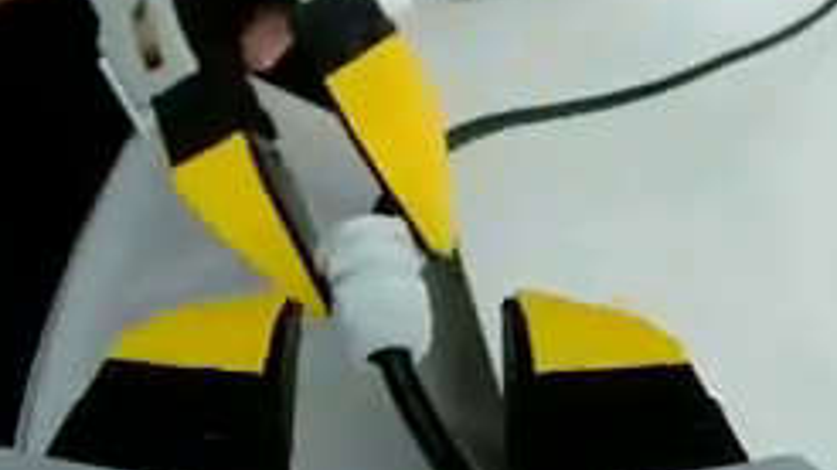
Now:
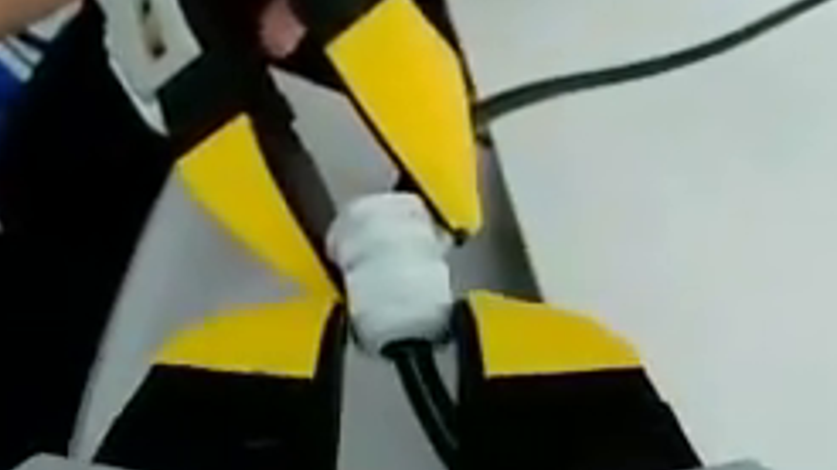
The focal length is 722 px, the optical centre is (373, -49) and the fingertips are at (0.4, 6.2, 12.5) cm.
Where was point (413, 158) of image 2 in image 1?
[399, 184]
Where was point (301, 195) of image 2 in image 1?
[289, 211]
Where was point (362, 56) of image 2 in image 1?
[357, 87]
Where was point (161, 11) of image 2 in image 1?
[158, 21]
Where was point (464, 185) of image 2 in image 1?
[442, 209]
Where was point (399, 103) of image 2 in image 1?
[389, 134]
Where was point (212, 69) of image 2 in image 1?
[208, 84]
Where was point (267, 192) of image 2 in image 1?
[261, 207]
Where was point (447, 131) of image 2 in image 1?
[429, 160]
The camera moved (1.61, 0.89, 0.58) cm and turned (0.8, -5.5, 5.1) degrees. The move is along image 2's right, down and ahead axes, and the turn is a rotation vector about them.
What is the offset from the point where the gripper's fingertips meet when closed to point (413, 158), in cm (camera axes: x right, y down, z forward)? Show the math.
In image 1: (399, 184)
Lens distortion: small
With the camera's turn undone = (399, 184) rotated by (-0.8, 5.5, -5.1) degrees = (491, 191)
Parallax in x = 491 - 413 = 78 px
Pixels from centre = 491 - 373 = 118 px
Depth = (focal length × move right - pixels from centre × move ahead) / parallax = (722 × 1.61 - 118 × 0.58) / 78 = (1162.42 - 68.44) / 78 = 1093.98 / 78 = 14.0 cm
Right of the camera = (x - centre x) × depth / focal length = (413 - 373) × 14.0 / 722 = 0.8 cm
Down from the camera = (y - centre y) × depth / focal length = (158 - (-49)) × 14.0 / 722 = 4.0 cm
Offset = (right, down, depth) - fingertips = (0.8, 4.0, 14.0) - (0.4, 6.2, 12.5) = (0.4, -2.2, 1.5) cm
Between the fingers? no
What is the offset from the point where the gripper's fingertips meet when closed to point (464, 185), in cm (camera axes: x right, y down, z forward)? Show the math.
In image 1: (442, 209)
Lens distortion: small
With the camera's turn undone = (442, 209) rotated by (-0.8, 5.5, -5.1) degrees = (537, 214)
Parallax in x = 537 - 464 = 73 px
Pixels from centre = 537 - 373 = 164 px
Depth = (focal length × move right - pixels from centre × move ahead) / parallax = (722 × 1.61 - 164 × 0.58) / 73 = (1162.42 - 95.12) / 73 = 1067.3 / 73 = 14.6 cm
Right of the camera ≈ 1.9 cm
Down from the camera ≈ 4.9 cm
Offset = (right, down, depth) - fingertips = (1.9, 4.9, 14.6) - (0.4, 6.2, 12.5) = (1.5, -1.3, 2.1) cm
Between the fingers? no
